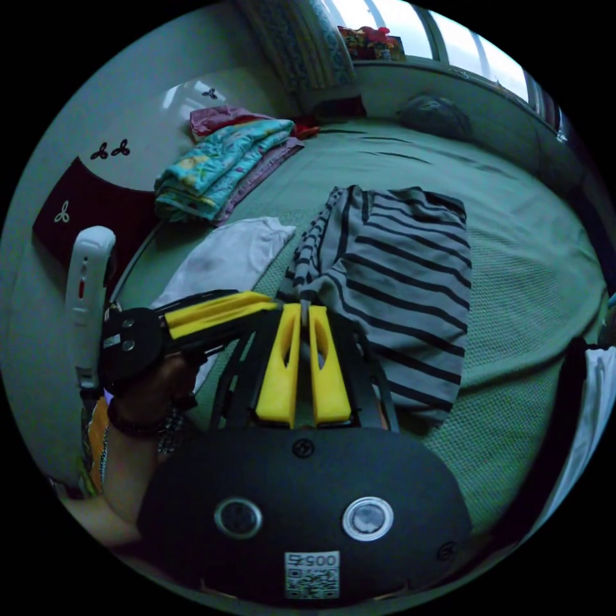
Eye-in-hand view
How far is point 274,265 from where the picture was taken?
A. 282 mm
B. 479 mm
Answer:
A. 282 mm
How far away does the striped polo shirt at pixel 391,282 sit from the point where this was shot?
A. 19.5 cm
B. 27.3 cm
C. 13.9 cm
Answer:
A. 19.5 cm
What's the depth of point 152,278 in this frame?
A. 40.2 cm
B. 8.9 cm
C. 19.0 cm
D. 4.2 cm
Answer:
A. 40.2 cm
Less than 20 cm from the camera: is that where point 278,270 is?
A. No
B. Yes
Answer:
A. No
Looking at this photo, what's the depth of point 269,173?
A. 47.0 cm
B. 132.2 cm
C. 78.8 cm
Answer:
A. 47.0 cm
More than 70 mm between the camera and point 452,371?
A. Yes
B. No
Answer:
A. Yes
